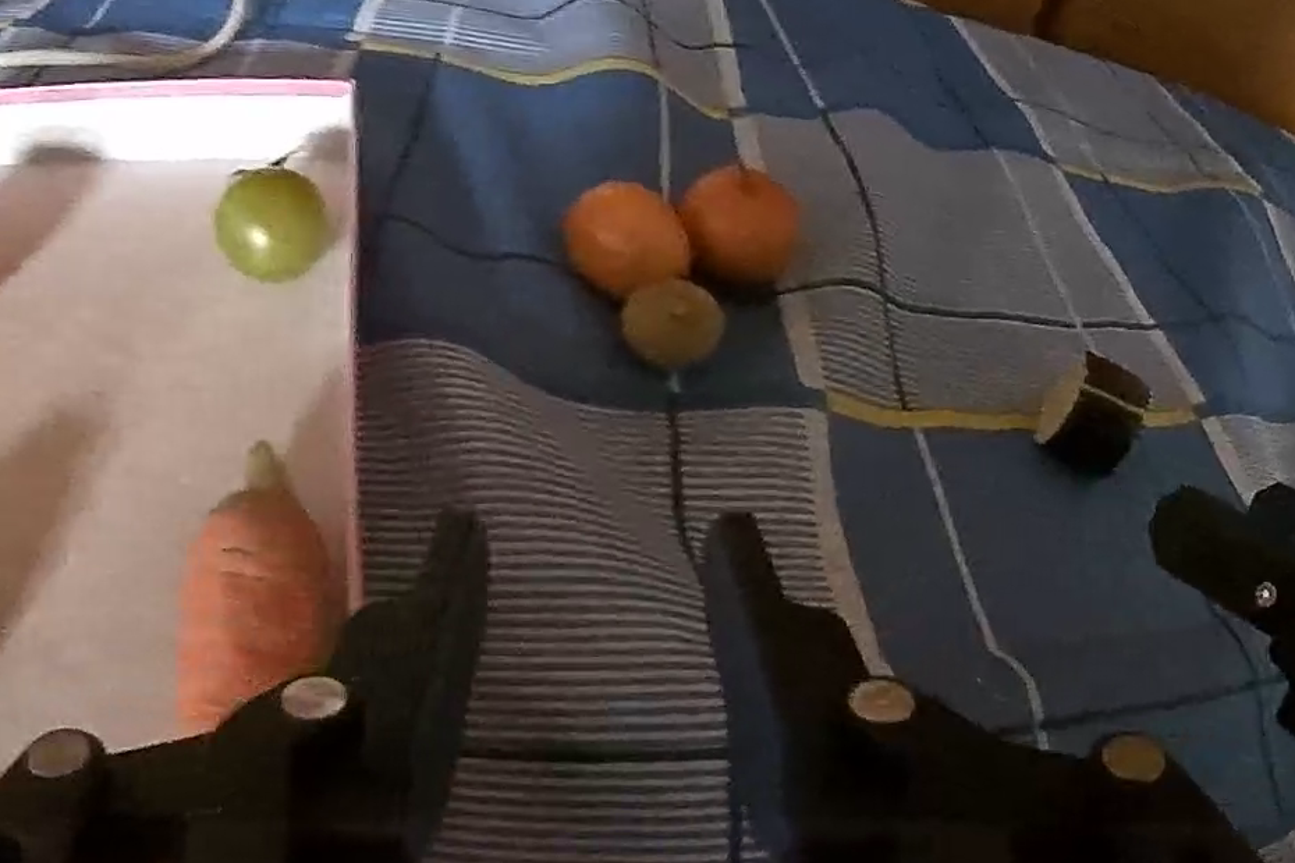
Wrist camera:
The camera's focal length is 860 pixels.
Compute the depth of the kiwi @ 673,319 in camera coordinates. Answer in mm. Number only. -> 237
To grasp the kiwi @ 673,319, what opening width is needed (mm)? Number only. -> 28
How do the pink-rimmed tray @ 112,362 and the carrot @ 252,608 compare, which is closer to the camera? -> carrot
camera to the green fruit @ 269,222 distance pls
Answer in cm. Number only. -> 22.2
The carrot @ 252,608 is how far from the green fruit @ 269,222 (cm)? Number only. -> 11.4
